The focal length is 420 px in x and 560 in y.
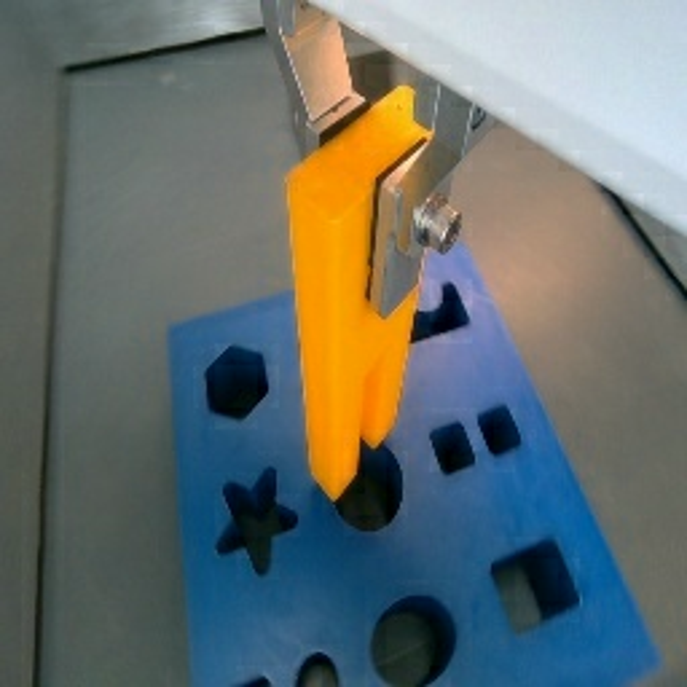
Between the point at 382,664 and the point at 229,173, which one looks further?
the point at 229,173

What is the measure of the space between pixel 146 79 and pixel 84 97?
7.0 cm

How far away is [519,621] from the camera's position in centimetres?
25.7

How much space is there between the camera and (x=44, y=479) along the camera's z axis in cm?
29.2

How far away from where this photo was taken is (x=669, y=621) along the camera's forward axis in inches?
10.39

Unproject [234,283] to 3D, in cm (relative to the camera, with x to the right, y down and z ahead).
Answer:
(-8.8, -4.2, 36.9)

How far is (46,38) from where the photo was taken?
0.507 metres

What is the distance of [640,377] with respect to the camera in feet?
1.109

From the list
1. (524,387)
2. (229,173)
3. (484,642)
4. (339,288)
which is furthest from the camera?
(229,173)

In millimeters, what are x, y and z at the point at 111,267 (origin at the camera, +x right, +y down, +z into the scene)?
(-200, -53, 373)

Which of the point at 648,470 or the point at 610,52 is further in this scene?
the point at 648,470

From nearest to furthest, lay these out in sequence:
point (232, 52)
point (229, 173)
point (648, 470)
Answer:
point (648, 470) < point (229, 173) < point (232, 52)

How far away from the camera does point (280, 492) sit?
0.242 metres

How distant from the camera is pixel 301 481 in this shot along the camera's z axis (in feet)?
0.804

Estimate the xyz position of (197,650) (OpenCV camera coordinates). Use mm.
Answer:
(-69, 114, 208)

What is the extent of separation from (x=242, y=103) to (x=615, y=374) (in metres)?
0.428

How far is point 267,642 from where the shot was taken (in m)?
0.210

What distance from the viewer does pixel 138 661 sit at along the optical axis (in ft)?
0.812

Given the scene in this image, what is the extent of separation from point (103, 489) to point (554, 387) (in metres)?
0.342

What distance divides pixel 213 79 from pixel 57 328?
0.288 metres

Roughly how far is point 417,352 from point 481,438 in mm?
59

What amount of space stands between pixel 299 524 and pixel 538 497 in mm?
139

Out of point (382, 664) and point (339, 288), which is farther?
point (382, 664)
